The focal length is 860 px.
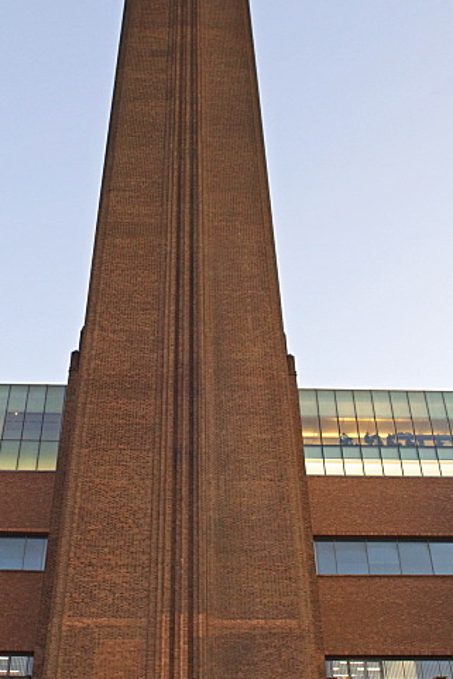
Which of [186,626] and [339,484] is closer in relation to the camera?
[186,626]

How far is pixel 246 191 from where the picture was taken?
40517mm

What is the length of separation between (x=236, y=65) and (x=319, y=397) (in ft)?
59.6

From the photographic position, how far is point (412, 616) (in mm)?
34019

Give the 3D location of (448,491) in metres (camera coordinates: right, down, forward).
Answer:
(9.73, 6.75, 38.04)

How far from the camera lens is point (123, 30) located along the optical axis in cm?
4874

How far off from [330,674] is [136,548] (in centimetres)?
1020

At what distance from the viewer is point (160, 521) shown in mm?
28881

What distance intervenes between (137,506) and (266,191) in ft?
58.8

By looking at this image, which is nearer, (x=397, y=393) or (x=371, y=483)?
(x=371, y=483)

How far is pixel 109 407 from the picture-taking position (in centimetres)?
3205

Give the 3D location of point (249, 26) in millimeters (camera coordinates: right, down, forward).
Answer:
(1210, -17451, 49634)

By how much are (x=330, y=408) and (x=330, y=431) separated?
1.63m

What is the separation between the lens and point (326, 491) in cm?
3781

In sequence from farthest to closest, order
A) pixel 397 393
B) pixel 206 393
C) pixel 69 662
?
pixel 397 393 → pixel 206 393 → pixel 69 662

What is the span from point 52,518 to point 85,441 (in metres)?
3.00

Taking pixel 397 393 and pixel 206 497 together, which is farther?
pixel 397 393

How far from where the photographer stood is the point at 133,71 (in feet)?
149

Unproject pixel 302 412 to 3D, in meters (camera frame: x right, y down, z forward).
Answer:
(4.03, 3.95, 45.90)

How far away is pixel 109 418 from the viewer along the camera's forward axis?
31.7 m

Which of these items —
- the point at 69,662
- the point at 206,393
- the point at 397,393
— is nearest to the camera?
the point at 69,662

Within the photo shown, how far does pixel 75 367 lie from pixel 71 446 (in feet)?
15.3

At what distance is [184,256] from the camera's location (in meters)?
36.9
